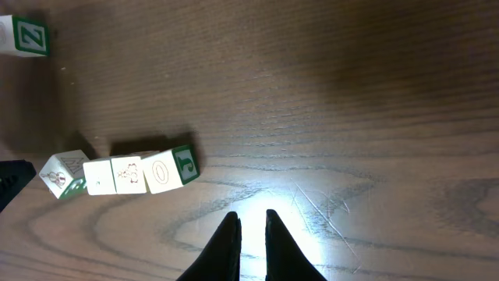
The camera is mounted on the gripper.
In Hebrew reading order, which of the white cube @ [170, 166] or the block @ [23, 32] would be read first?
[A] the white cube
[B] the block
A
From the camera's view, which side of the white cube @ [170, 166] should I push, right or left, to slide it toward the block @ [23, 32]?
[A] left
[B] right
B
